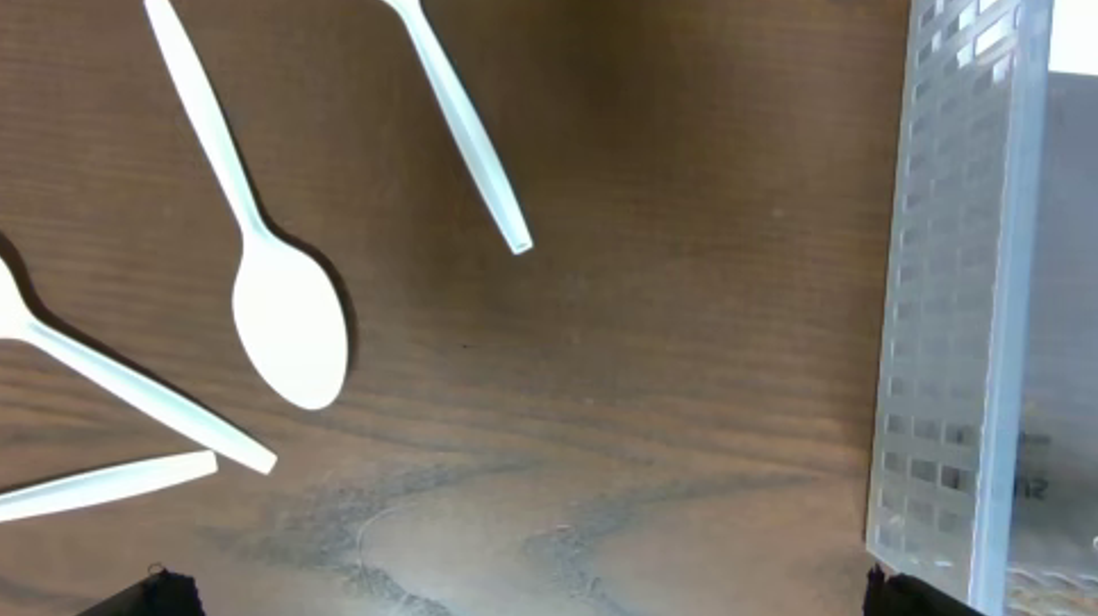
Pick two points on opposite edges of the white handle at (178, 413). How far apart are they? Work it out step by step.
Actual size ≈ 10.3 cm
Edge pixels: (29, 331), (274, 465)
Size in pixels = √((274 - 29)² + (465 - 331)²) = 279 px
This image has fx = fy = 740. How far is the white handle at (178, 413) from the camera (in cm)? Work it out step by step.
Distance = focal length · actual size / size in pixels = 740 · 10.3 / 279 = 27.3 cm
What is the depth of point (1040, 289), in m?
0.283
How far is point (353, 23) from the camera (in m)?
0.279
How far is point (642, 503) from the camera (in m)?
0.280
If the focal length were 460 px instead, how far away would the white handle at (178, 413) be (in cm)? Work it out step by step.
Distance = focal length · actual size / size in pixels = 460 · 10.3 / 279 = 17.0 cm
